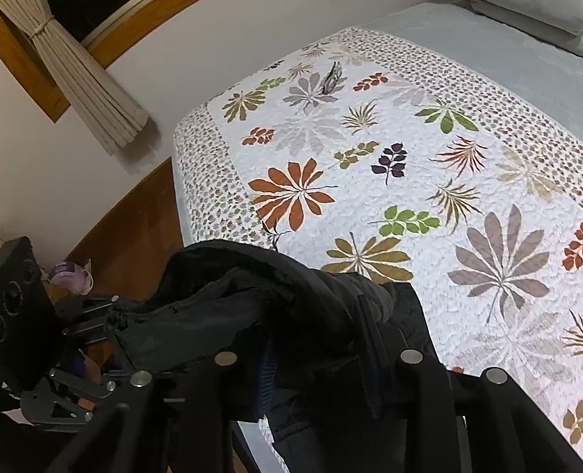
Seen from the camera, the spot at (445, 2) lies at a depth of 76.5 centimeters.
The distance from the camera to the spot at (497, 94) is 47.3 centimeters.
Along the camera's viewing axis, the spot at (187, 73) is 117.7 centimeters out.
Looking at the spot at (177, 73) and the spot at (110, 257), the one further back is the spot at (110, 257).
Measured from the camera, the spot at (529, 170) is 37.8 centimeters away.
